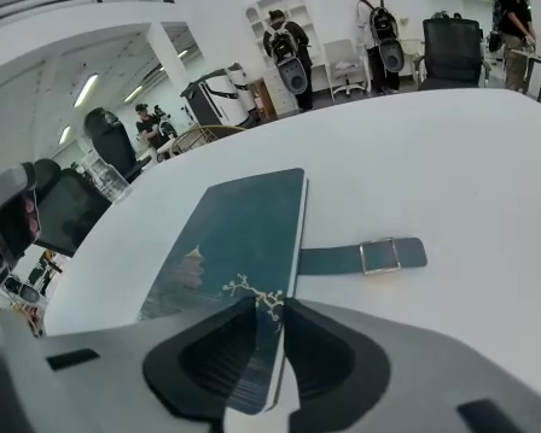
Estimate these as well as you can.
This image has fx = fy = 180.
- At which pixel can you see a notebook, and how far away, in centimetres? Answer in JSON.
- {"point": [236, 245], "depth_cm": 16.2}
- Give a pixel on a strap, and its distance along the optical axis in centimetres. Answer in JSON.
- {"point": [365, 257], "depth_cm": 12.6}
